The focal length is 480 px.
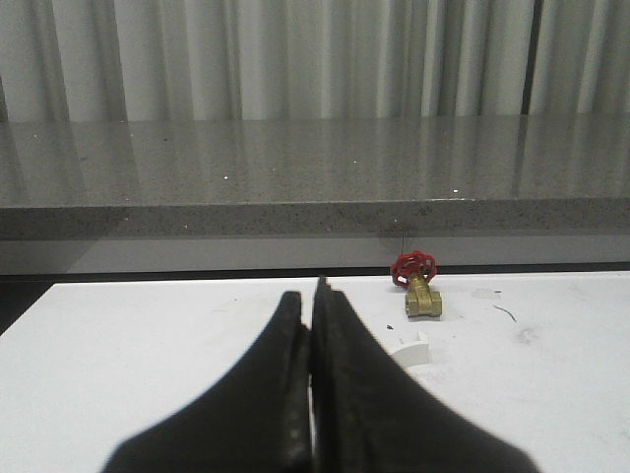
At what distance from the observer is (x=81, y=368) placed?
1.405 feet

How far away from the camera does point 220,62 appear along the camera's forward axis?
113.1cm

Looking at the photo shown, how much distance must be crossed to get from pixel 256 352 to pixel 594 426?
1.189 feet

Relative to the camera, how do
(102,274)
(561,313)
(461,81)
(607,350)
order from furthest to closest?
(461,81), (102,274), (561,313), (607,350)

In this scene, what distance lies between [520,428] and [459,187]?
312 mm

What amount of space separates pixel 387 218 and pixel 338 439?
498mm

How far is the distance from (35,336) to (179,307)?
136 mm

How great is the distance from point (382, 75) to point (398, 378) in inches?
43.85

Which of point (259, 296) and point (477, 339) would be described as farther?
point (259, 296)

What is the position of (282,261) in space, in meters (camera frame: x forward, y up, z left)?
(0.591, -0.058, 0.041)

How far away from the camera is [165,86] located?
1129 millimetres

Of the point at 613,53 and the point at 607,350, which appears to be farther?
the point at 613,53

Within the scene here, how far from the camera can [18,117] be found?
1105 millimetres

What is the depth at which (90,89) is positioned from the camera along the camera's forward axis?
43.33 inches

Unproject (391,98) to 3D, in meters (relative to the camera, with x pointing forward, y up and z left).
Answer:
(1.152, 0.277, -0.180)

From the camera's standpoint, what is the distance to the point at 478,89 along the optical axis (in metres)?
1.17

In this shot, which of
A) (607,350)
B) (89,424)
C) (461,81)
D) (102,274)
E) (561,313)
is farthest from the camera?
(461,81)

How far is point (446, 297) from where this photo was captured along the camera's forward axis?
0.54 m

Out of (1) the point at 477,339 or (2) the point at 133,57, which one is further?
(2) the point at 133,57

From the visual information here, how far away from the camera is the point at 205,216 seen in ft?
1.85

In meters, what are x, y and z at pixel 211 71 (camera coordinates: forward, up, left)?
(1.118, 0.330, 0.242)

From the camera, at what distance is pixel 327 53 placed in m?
1.11

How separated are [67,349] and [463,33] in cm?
102.7
